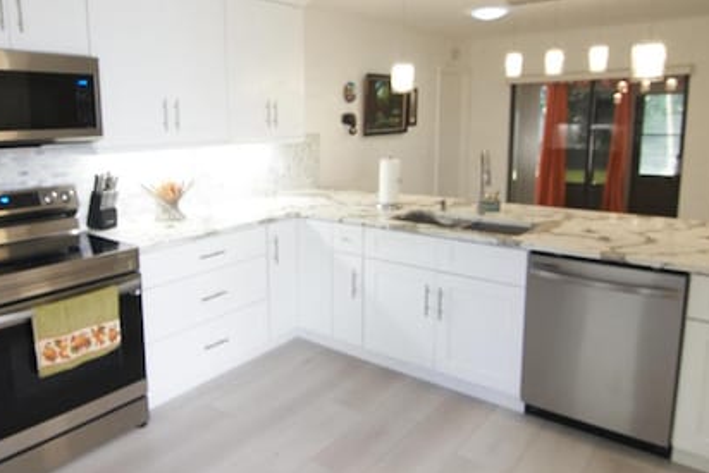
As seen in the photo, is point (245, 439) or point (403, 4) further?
point (403, 4)

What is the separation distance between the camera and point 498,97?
6.57m

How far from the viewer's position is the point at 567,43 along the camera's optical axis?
19.8 feet

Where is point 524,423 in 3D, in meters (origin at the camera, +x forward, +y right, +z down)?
(2.80, 0.81, 0.91)

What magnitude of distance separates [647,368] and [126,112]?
8.95ft

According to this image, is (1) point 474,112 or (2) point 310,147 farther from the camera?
(1) point 474,112

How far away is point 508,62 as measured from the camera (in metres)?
3.80

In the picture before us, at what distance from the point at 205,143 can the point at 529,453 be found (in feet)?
7.64

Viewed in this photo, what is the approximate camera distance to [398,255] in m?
3.07

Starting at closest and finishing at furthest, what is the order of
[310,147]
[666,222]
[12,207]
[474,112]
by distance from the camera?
[12,207] < [666,222] < [310,147] < [474,112]

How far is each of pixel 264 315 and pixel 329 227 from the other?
69 centimetres

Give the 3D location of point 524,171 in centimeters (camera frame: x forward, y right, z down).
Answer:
(669, 200, -81)

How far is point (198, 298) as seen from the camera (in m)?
2.80

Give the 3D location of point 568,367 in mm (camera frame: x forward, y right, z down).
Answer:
(2680, 976, 601)

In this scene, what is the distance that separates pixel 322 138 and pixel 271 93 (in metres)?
1.01

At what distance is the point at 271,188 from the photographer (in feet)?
13.2

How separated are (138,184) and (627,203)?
5.26m

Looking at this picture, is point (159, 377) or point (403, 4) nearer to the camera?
point (159, 377)

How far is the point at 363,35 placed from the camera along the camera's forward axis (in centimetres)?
484

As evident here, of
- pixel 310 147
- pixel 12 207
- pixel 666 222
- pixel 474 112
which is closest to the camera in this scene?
pixel 12 207

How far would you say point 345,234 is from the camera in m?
3.27

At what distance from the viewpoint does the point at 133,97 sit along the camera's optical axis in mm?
2639

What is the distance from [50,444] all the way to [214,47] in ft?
7.48
